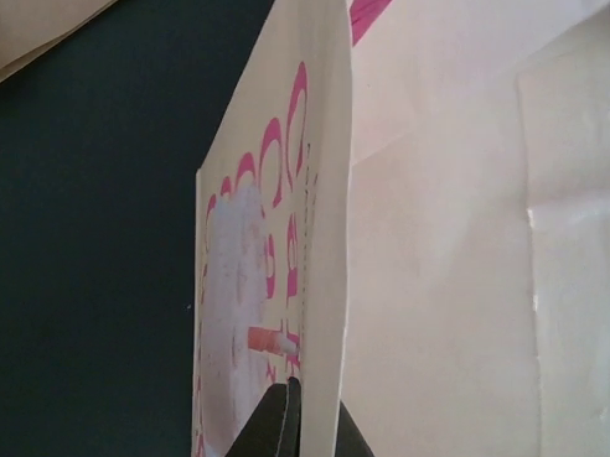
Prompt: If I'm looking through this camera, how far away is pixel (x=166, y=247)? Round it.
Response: Somewhere near 33 cm.

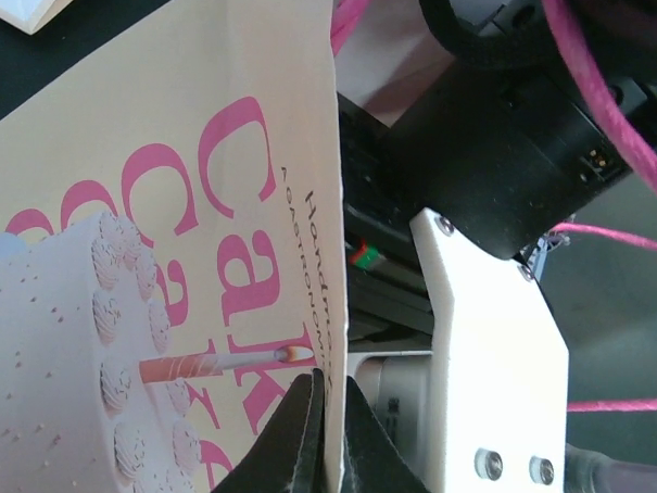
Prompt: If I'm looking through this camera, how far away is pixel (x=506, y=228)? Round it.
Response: Somewhere near 12 cm.

